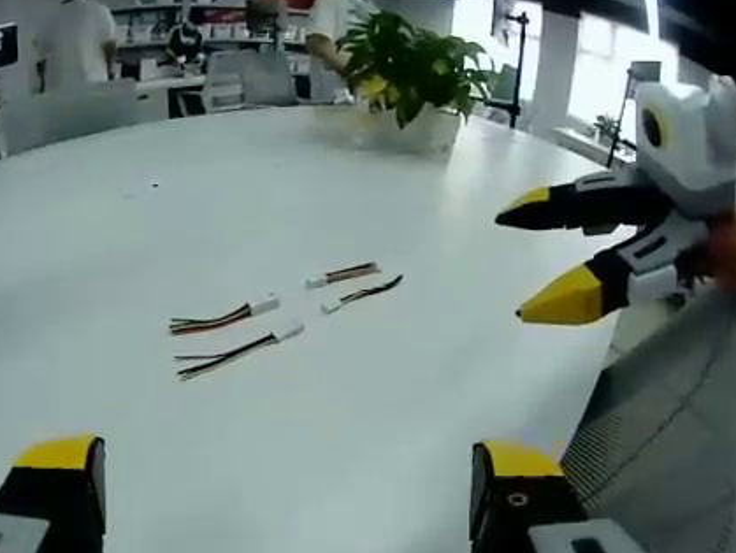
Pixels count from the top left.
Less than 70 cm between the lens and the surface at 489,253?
Yes

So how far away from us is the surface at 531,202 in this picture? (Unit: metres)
About 0.255 m

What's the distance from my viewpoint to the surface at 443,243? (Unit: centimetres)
About 45.5 cm

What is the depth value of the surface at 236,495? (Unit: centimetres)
About 16.4 cm

